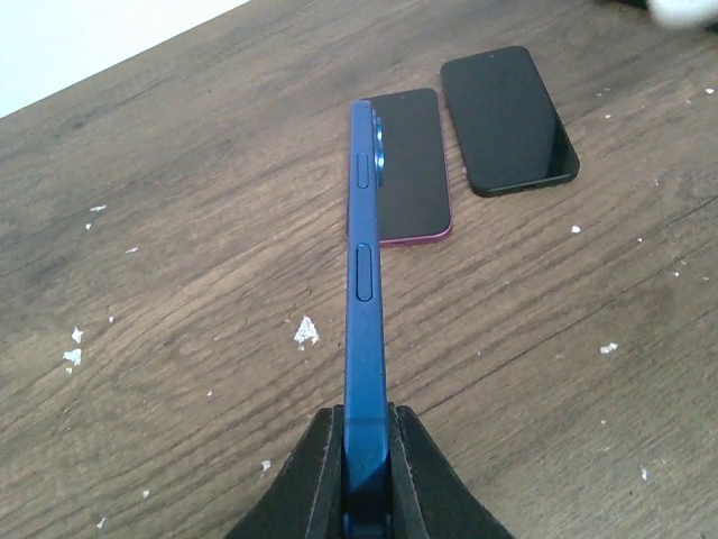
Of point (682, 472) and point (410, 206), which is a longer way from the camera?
Point (410, 206)
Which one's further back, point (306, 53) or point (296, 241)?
Point (306, 53)
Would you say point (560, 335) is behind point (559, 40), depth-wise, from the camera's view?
No
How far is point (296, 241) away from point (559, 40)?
281 mm
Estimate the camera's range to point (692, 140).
287 mm
